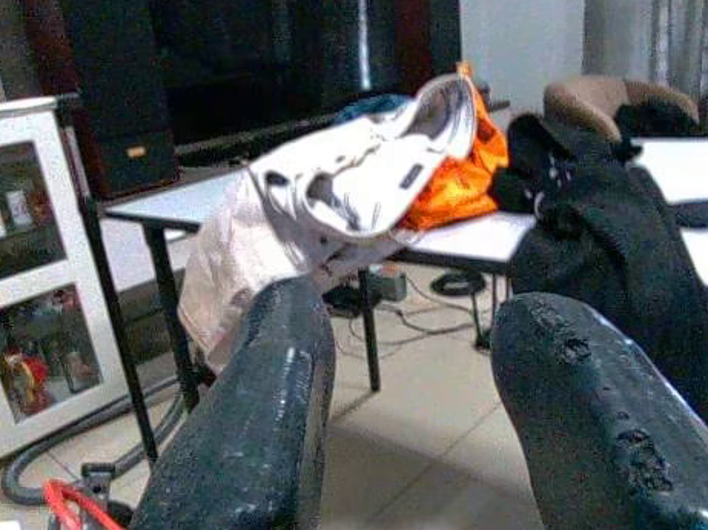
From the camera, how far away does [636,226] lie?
59.9 centimetres

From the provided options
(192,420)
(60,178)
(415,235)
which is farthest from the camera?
(60,178)

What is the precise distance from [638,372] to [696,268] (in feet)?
1.95

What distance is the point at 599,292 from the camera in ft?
1.88

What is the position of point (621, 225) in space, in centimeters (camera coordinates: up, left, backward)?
(3.9, -26.1, -59.5)

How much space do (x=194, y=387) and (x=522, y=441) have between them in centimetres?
119.3

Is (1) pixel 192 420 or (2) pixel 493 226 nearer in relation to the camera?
(1) pixel 192 420

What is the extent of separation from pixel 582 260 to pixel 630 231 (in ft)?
0.18

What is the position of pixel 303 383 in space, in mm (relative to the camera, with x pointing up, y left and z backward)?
(-14, 6, -72)

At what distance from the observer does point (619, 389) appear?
0.225ft

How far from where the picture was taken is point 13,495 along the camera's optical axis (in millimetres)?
1419

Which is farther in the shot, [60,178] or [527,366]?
[60,178]

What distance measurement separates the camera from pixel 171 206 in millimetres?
1105

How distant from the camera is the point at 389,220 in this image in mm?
699

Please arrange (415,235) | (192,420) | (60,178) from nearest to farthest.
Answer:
(192,420) < (415,235) < (60,178)

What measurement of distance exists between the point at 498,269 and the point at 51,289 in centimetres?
128.3

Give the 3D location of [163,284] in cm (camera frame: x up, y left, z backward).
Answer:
(-3.8, 35.4, -115.4)

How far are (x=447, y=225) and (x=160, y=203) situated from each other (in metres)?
0.60

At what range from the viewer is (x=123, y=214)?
1.11m

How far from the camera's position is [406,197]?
714 mm

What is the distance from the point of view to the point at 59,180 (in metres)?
1.53

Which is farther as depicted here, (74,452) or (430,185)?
(74,452)
